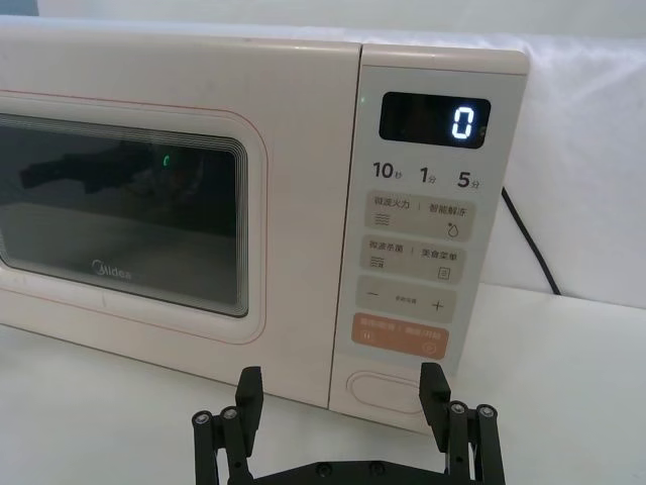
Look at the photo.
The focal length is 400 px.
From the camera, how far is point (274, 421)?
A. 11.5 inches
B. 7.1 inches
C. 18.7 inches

A

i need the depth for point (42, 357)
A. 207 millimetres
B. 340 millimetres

B

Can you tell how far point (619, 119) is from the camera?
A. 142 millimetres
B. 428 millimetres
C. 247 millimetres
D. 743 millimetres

B

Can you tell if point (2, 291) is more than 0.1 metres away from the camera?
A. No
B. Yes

B

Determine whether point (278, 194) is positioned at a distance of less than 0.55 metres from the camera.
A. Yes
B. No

A

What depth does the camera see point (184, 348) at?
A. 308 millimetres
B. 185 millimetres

A

